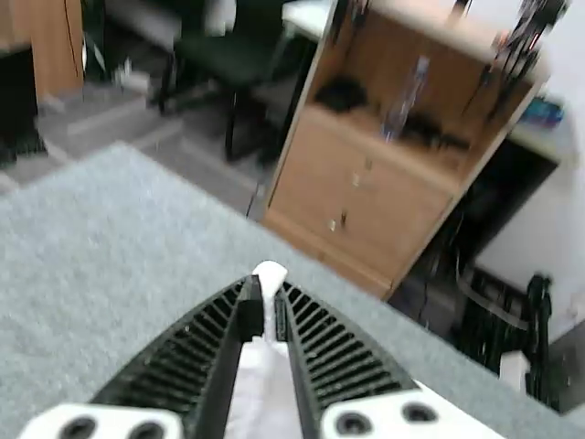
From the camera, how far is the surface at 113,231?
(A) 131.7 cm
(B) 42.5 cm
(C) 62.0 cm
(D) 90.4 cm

C

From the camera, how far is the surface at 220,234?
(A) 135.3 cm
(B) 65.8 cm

B

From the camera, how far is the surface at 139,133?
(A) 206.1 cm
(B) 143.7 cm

A

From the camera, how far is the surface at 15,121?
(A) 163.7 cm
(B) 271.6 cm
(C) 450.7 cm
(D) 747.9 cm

A

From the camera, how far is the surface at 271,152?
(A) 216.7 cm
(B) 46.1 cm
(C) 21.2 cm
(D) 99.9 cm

A

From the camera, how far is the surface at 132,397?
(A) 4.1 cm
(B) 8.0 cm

B

